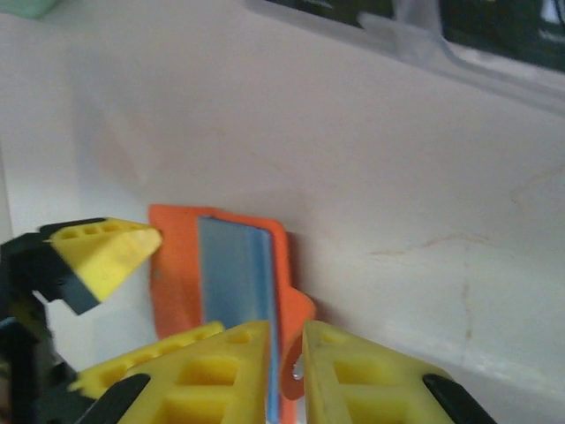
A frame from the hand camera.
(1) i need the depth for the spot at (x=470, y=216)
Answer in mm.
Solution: Depth: 117 mm.
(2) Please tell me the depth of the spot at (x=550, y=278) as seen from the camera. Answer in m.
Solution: Around 0.105 m.
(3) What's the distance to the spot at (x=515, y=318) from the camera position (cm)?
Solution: Roughly 11.2 cm from the viewpoint.
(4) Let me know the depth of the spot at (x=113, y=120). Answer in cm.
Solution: It's 27.8 cm away.
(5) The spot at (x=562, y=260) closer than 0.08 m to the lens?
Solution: no
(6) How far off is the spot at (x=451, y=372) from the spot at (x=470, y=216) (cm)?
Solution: About 5.9 cm.
